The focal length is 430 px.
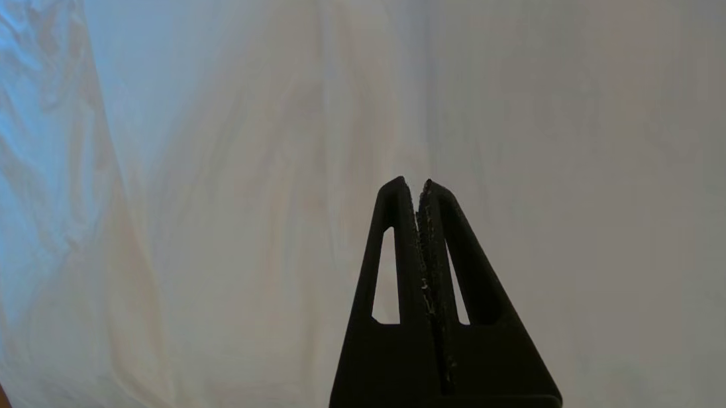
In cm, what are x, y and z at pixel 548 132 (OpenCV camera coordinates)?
(8.2, -3.2, 18.3)

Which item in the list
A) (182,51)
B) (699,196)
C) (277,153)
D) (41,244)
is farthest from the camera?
(41,244)

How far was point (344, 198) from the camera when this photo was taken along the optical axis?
305mm

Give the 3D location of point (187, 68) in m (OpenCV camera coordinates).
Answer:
(-0.163, -0.127, 0.408)

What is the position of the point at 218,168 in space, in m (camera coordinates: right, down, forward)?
(-0.129, -0.032, 0.391)

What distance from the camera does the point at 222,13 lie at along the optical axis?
0.38m

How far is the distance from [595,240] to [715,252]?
4.3 centimetres

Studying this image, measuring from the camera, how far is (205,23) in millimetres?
393

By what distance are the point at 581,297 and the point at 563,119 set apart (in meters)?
0.08

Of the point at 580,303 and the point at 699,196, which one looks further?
the point at 580,303

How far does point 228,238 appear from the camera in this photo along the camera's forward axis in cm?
38.9

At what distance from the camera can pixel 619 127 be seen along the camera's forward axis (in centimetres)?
16.6

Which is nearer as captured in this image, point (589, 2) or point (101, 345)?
point (589, 2)

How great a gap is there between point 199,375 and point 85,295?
172 mm

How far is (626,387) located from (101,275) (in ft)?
1.68

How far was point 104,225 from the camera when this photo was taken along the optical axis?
491 mm

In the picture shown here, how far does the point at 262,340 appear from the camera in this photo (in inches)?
15.35

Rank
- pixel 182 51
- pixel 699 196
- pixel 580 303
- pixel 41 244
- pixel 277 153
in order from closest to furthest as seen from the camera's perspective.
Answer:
1. pixel 699 196
2. pixel 580 303
3. pixel 277 153
4. pixel 182 51
5. pixel 41 244

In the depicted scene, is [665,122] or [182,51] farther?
[182,51]

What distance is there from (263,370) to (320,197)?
0.616ft

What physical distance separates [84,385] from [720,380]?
624mm

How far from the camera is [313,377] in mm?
378

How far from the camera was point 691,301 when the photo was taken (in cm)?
16.5
